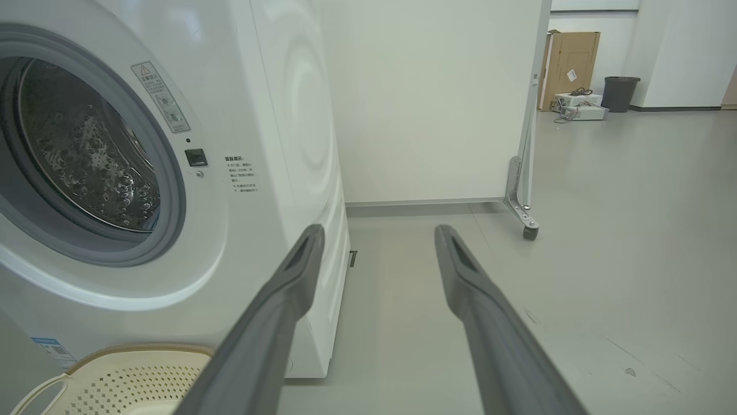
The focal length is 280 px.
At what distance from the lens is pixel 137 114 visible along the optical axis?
0.303 m

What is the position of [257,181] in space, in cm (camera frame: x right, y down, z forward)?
(-12.7, -5.5, 32.4)

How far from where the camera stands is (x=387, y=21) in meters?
0.756

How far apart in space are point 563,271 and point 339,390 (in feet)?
2.110

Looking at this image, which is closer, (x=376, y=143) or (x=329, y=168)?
(x=329, y=168)

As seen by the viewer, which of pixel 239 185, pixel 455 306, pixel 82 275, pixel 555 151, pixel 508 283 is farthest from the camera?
pixel 555 151

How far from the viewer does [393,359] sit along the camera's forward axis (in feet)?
1.874

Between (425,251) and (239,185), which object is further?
(425,251)

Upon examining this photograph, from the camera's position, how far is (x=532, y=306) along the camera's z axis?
0.652 meters

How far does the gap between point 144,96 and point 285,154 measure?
0.157 metres

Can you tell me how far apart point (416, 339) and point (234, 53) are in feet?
1.889

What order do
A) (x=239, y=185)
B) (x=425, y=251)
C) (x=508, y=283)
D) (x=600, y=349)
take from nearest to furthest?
(x=239, y=185) < (x=600, y=349) < (x=508, y=283) < (x=425, y=251)

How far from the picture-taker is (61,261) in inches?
16.61

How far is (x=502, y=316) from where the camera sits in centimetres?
7.4

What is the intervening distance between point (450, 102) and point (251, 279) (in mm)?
762

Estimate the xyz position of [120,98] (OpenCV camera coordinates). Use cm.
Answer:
(-26.8, -14.2, 29.5)

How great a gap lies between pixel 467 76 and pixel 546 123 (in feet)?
6.147

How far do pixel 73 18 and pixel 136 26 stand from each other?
0.074 m

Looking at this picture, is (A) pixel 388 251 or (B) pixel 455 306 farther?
(A) pixel 388 251

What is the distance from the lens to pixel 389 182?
973 mm

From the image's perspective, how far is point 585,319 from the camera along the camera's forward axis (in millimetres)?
606

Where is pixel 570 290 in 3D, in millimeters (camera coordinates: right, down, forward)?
(495, 149, 682)

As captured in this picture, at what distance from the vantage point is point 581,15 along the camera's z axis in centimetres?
250.4
